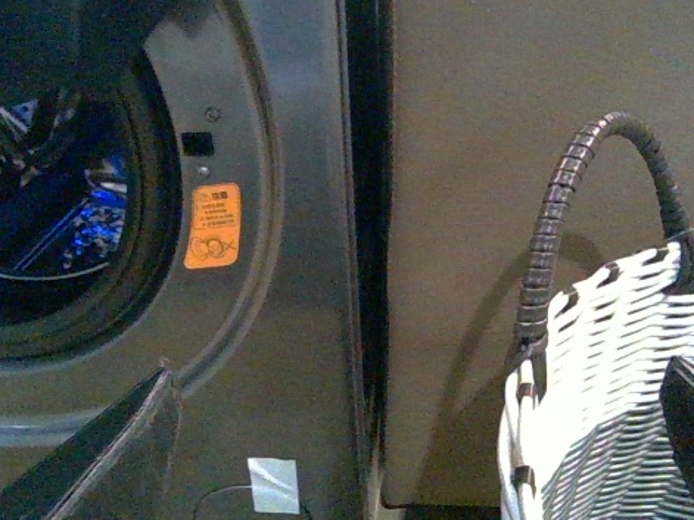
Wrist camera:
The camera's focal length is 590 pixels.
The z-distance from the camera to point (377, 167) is 38.0 cm.
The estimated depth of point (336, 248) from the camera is 36.4 cm.
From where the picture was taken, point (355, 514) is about 49.8 cm away.
